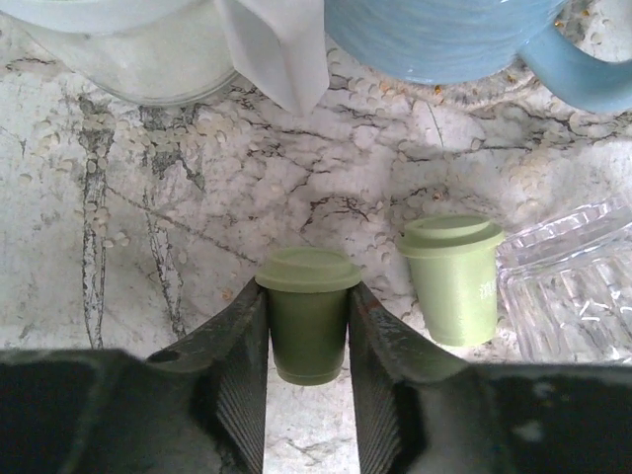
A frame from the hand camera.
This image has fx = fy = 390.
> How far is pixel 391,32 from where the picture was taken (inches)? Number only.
4.8
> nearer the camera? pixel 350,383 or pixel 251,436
pixel 251,436
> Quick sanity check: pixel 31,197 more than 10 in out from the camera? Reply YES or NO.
NO
